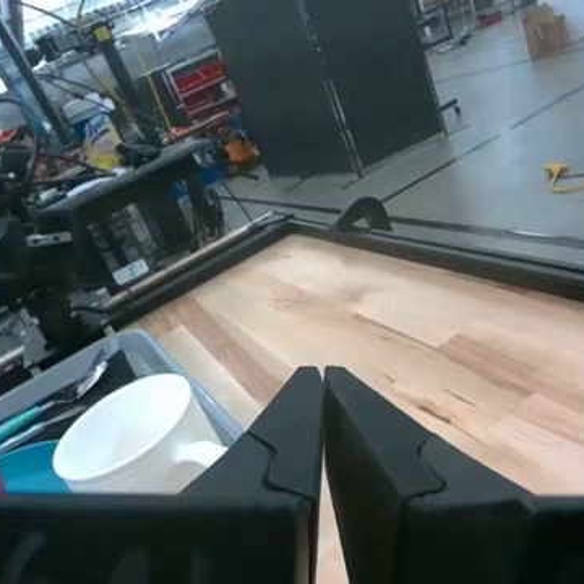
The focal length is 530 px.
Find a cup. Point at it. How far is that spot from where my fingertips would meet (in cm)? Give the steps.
Where the fingertips would meet: pixel (319, 383), depth ≈ 10.9 cm
Cup: pixel (140, 445), depth ≈ 27.6 cm
Forward = object depth - fingertip depth = 27.6 - 10.9 = 16.7 cm
Right of the fingertips ≈ -7.8 cm
Down from the fingertips ≈ 6.1 cm
Straight-line distance = sqrt(forward^2 + right^2 + down^2) = sqrt(16.7^2 + (-7.8)^2 + 6.1^2) = 19.4 cm
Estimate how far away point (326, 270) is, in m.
0.639
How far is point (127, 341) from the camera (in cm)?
65.0
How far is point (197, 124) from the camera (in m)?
3.940
